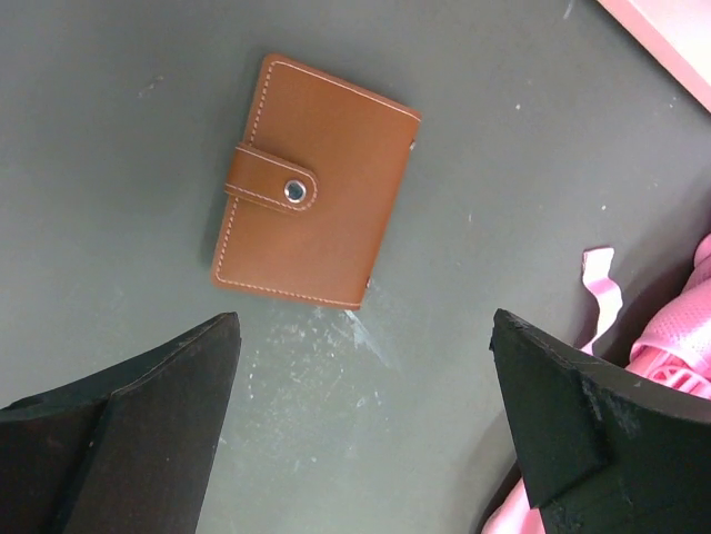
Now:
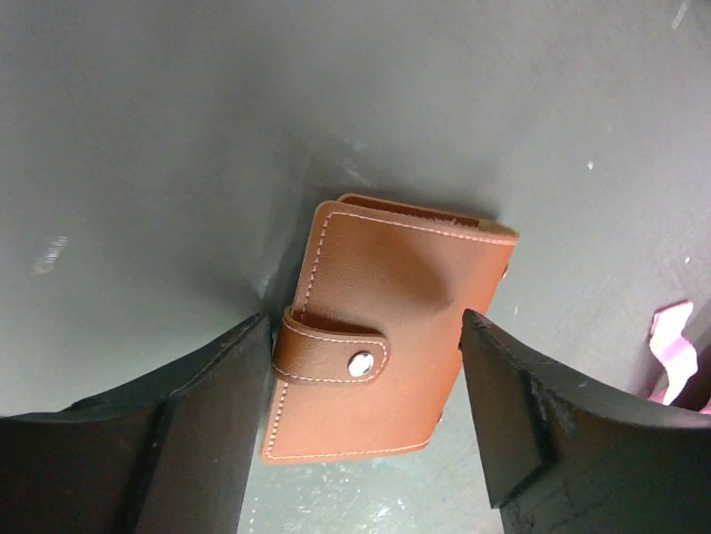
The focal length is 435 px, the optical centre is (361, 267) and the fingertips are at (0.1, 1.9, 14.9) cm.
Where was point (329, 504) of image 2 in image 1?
[316, 378]
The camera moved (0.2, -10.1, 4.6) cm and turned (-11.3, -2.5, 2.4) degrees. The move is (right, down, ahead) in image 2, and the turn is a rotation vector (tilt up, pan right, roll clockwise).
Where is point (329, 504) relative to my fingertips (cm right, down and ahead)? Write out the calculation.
Match in image 1: (316, 378)
Lens distortion: small
Without the rotation = (316, 378) rotated by (11.3, 2.5, -2.4) degrees = (339, 291)
Parallax in y = 291 - 504 = -213 px
Pixels from centre = 291 - 267 = 24 px
Depth = (focal length * move down - pixels from centre * move ahead) / parallax = (435 * (-10.1) - 24 * 4.6) / (-213) = (-4393.5 - 110.4) / (-213) = -4503.9 / (-213) = 21.1 cm
Right of the camera = (x - centre x) * depth / focal length = (329 - 361) * 21.1 / 435 = -1.6 cm
Down from the camera = (y - centre y) * depth / focal length = (504 - 267) * 21.1 / 435 = 11.5 cm
From the fingertips = (right, down, depth) - fingertips = (-1.6, 11.5, 21.1) - (0.1, 1.9, 14.9) = (-1.7, 9.6, 6.2) cm
Would the fingertips close on that exact spot? no
